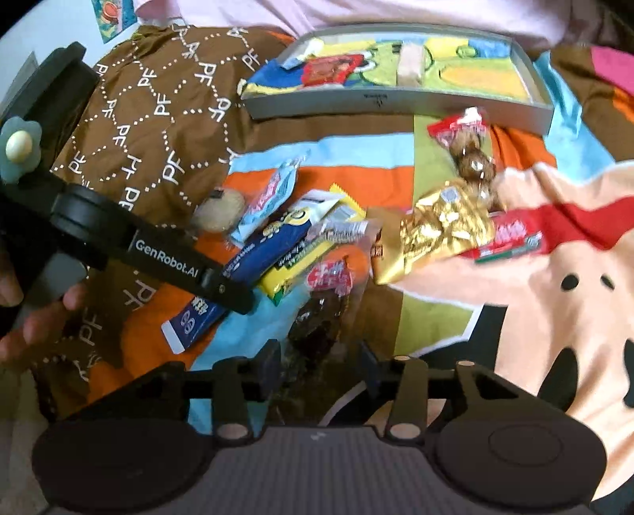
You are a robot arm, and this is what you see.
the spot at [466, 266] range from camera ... 7.6 in
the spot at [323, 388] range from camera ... 5.8 in
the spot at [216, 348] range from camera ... 7.2 in
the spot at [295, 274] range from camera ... 8.3 in
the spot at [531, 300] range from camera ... 6.2 in
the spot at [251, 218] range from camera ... 8.5 in
